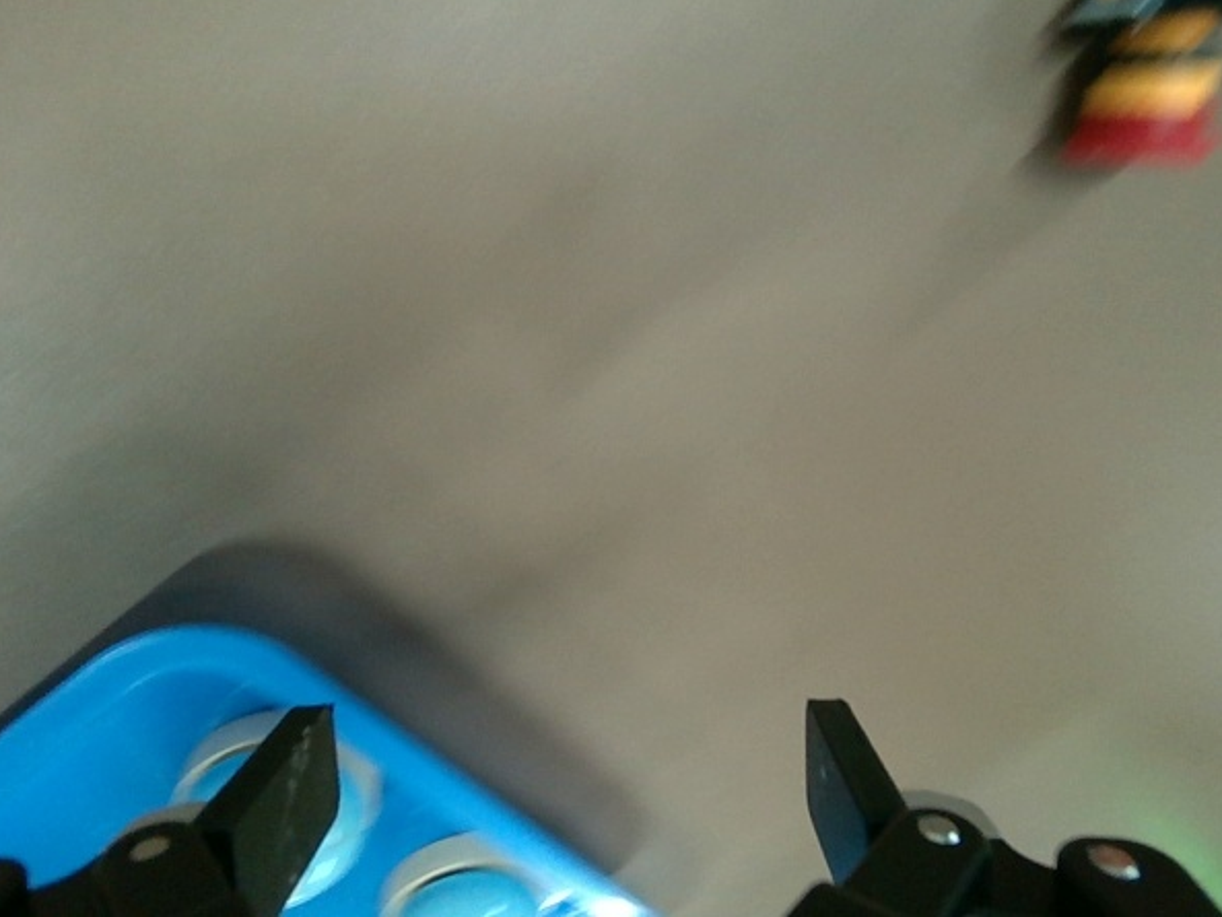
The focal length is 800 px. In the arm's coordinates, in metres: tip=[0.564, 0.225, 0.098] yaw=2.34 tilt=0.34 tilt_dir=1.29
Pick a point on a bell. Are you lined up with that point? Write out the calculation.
Bell: at (456, 880)
Spot straight below the gripper: (531, 486)
Gap right in the picture ≈ -0.037 m
Gap up in the picture ≈ -0.152 m
Picture right, in the arm's axes = (cos(yaw), sin(yaw)) = (cos(2.34), sin(2.34)) = (-0.696, 0.718)
Picture up, in the arm's axes = (-sin(yaw), cos(yaw)) = (-0.718, -0.696)
Move = gap right * picture right + gap up * picture up = -0.037 * (-0.696, 0.718) + (-0.152) * (-0.718, -0.696) = (0.135, 0.079) m
New position = tip + move = (0.564, 0.225) + (0.135, 0.079) = (0.699, 0.304) m
Length of the move = sqrt(0.135^2 + 0.079^2) = 0.156 m
Lined up (within 0.02 m)? 0.156 >= 0.02, so no
